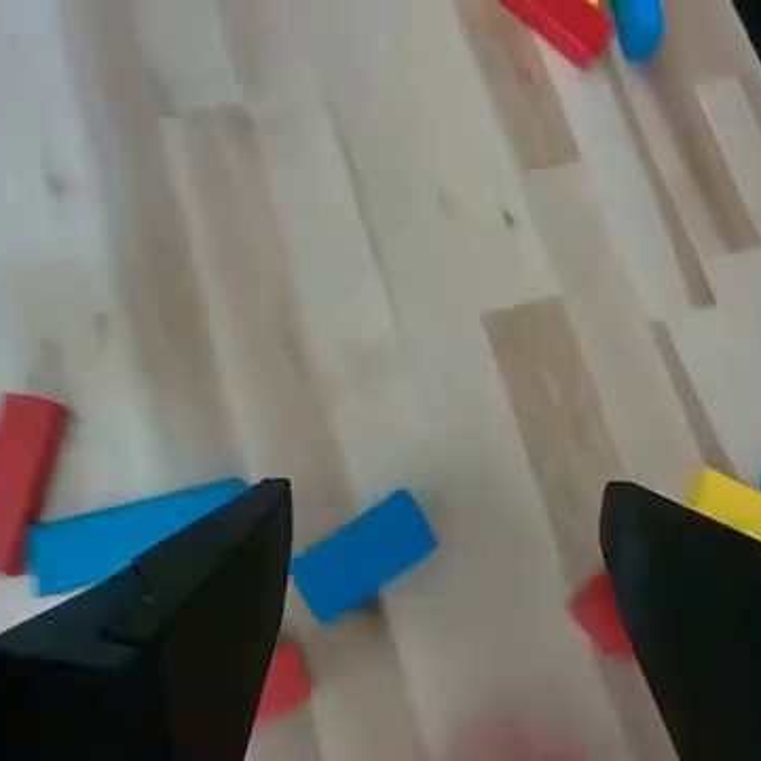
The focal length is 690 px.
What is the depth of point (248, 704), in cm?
8.4
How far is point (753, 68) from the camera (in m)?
0.423
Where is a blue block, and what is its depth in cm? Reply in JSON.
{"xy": [362, 554], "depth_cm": 28.6}
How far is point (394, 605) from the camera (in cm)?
31.0
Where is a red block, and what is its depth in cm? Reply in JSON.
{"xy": [13, 480], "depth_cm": 28.7}
